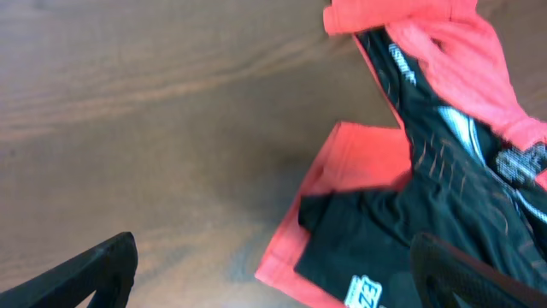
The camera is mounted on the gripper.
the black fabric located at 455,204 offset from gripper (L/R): 16.8 centimeters right
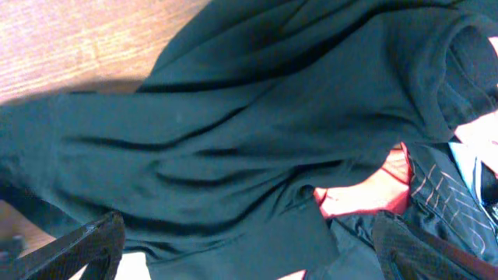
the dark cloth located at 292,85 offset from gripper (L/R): 4.9 centimeters right
